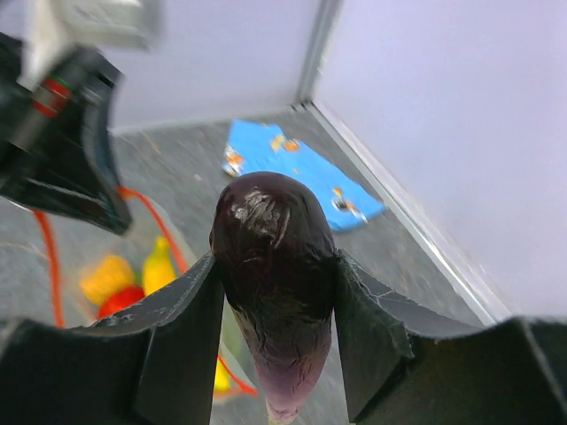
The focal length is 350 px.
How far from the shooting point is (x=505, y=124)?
50.0 cm

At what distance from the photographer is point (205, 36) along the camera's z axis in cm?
67.4

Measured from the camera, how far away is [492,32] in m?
0.49

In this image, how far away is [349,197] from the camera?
25.91 inches

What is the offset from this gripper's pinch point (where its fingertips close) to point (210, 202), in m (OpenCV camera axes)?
(-0.124, -0.036, 0.447)

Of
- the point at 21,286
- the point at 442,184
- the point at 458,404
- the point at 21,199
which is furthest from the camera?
the point at 442,184

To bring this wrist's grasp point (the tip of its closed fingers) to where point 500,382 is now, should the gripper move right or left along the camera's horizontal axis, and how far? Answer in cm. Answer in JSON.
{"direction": "right", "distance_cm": 2.7}

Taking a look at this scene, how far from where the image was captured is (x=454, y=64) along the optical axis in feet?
1.79

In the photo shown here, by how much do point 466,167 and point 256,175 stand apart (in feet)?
1.79

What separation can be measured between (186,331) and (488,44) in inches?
23.15

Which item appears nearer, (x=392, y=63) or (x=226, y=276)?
(x=226, y=276)

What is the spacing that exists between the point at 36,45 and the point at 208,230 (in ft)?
1.33

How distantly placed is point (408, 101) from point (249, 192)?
607 millimetres

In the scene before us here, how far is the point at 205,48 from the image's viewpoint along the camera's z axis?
2.273 ft

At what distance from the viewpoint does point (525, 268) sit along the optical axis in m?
0.52

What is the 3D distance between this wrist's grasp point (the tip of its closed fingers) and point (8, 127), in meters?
0.16

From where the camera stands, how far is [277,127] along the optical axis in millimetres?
761

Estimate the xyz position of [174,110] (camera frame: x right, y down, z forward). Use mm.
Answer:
(-242, -231, 769)

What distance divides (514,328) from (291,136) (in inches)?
29.35

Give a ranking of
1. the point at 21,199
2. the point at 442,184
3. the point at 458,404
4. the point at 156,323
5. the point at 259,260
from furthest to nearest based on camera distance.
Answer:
the point at 442,184, the point at 21,199, the point at 259,260, the point at 156,323, the point at 458,404

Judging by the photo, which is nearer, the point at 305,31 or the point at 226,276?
the point at 226,276

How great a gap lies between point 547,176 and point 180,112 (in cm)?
69.4

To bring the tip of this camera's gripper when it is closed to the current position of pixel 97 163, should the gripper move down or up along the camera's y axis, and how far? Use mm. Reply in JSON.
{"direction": "up", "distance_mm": 50}

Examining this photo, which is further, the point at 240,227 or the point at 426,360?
the point at 240,227

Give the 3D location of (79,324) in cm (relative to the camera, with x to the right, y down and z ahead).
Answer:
(-25.5, 13.9, 42.8)

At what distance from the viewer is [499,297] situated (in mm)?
567

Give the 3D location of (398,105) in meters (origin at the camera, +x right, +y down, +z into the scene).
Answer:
(0.221, -0.208, 0.663)
